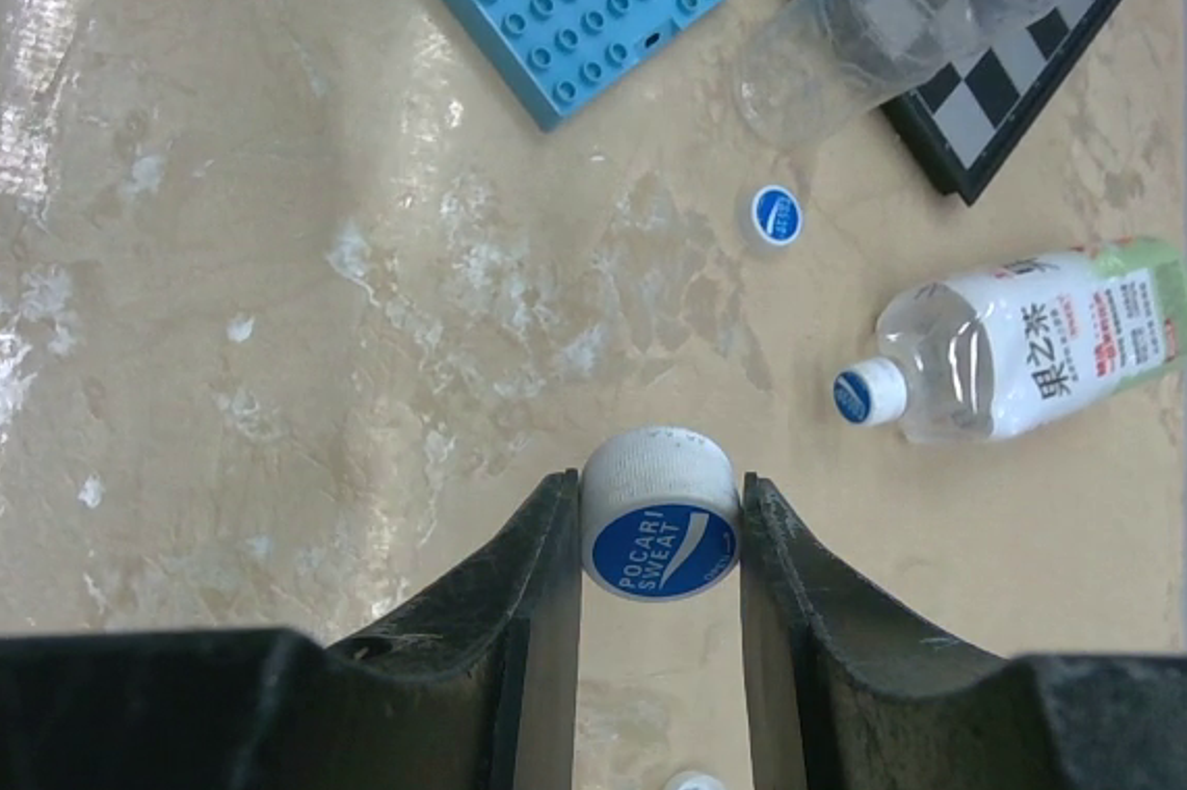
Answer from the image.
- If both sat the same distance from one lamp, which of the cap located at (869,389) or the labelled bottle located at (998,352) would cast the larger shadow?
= the labelled bottle
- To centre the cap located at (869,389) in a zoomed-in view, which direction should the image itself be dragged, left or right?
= left
